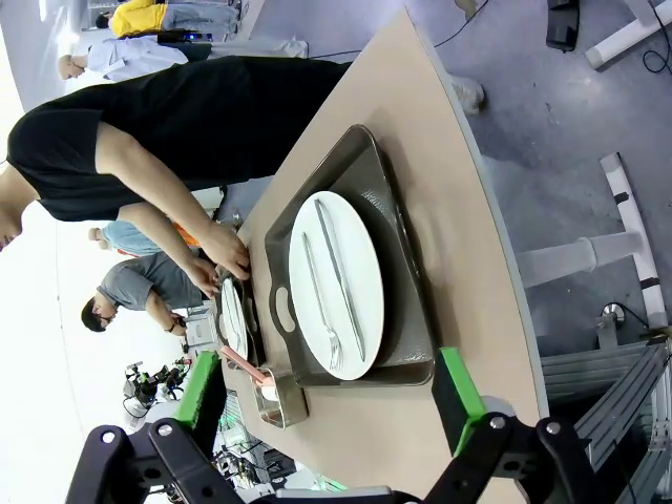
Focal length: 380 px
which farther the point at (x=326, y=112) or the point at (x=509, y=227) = The point at (x=509, y=227)
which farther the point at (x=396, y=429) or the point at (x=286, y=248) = The point at (x=286, y=248)
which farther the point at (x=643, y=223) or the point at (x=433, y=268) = The point at (x=643, y=223)
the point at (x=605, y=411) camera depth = 0.508 m
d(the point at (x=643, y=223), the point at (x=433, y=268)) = 0.863 m
